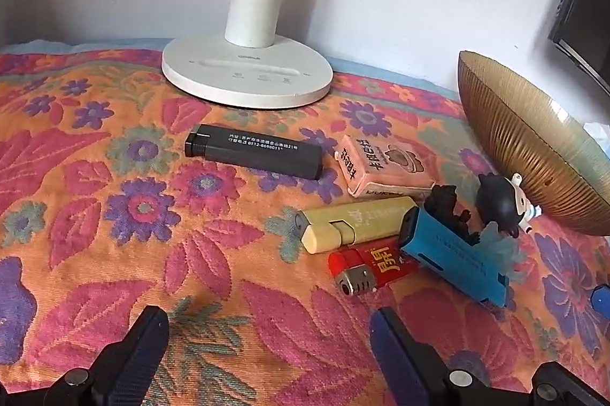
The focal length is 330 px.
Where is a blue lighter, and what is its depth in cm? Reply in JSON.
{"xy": [453, 259], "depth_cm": 14.8}
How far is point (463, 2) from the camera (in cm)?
30.2
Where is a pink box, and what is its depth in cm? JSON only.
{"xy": [381, 165], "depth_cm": 18.5}
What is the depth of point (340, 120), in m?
0.25
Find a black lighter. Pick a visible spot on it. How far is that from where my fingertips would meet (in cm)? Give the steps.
Where the fingertips would meet: at (265, 309), depth: about 13.1 cm
Black lighter: at (254, 152), depth: about 18.6 cm
Forward = object depth - fingertip depth = 18.6 - 13.1 = 5.5 cm
Right of the fingertips: about -0.6 cm
Down from the fingertips: about -7.6 cm
Distance = sqrt(forward^2 + right^2 + down^2) = sqrt(5.5^2 + (-0.6)^2 + (-7.6)^2) = 9.4 cm
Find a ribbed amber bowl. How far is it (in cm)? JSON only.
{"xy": [532, 150], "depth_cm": 17.7}
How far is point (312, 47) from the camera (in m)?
0.37
